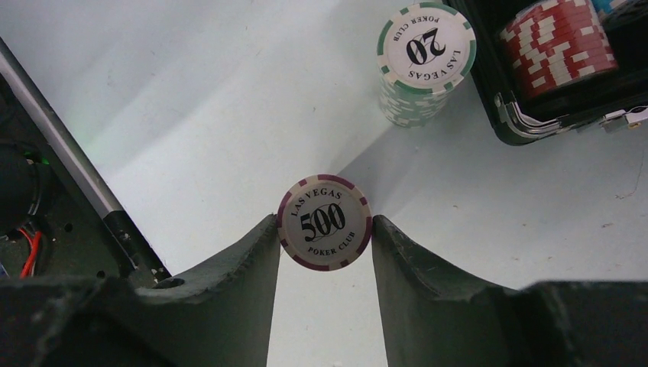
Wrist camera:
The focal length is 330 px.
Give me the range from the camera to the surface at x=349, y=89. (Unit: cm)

Around 20.7 cm.

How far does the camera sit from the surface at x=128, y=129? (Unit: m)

Around 0.230 m.

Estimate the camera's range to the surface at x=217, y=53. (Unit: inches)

Around 8.8 in.

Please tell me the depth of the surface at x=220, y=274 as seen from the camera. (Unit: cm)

Around 8.3 cm.

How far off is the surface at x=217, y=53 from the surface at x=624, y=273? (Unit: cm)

Around 27.7 cm.

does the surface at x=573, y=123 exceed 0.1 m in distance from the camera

Yes.

